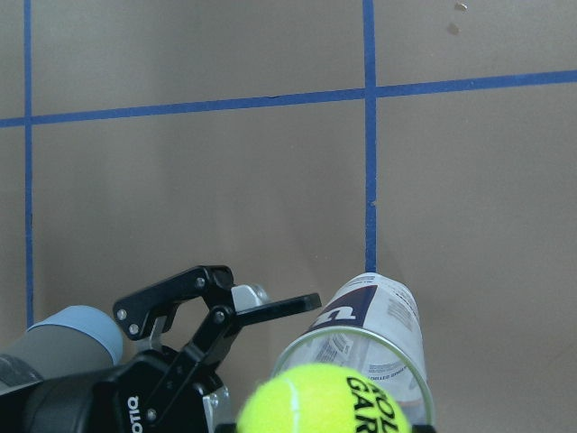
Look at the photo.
From where the picture was taken, the surface at (88,124) is about 47.2 cm away.
The distance from the camera to the surface at (272,328) is 41.8 cm.
Given the surface at (255,318) and the surface at (123,102), the farther one from the lens is the surface at (123,102).
From where the picture was taken, the surface at (544,92) is about 35.3 cm away.
The z-distance from the camera to the surface at (498,42) is 36.2 cm.
Measured point to point, the surface at (544,92) and the surface at (272,328) are 32.6 cm apart.
The surface at (250,257) is at a depth of 42.3 cm.
The Euclidean distance from the surface at (498,42) to the surface at (255,318) measures 33.1 cm.
